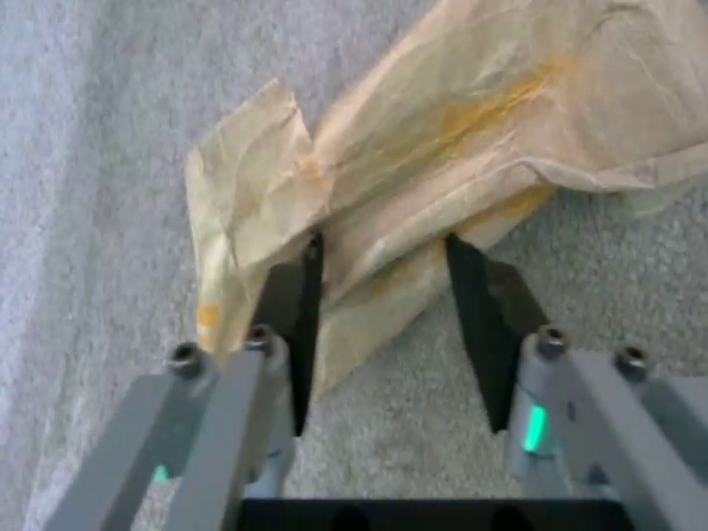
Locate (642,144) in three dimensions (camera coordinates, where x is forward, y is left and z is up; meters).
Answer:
(0.118, -0.095, 0.030)

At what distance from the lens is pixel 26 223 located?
251 millimetres

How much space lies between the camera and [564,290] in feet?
0.450

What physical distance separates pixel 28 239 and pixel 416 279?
279 mm

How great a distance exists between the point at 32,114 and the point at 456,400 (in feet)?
1.018

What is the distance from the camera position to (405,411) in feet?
0.520

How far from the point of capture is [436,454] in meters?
0.154

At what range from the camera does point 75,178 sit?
0.234 meters

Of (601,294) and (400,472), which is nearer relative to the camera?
(601,294)

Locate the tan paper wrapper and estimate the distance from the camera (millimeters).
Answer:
(413, 169), 126 millimeters

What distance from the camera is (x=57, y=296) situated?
0.240 m

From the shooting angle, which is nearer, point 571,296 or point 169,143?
point 571,296

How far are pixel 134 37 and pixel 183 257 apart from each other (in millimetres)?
108

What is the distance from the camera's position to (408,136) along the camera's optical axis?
122 mm

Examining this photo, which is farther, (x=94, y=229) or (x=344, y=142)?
(x=94, y=229)

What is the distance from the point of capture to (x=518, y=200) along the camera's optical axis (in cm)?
12.4

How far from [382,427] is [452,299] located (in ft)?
0.177

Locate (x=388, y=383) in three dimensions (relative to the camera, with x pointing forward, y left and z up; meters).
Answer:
(0.161, -0.015, -0.040)
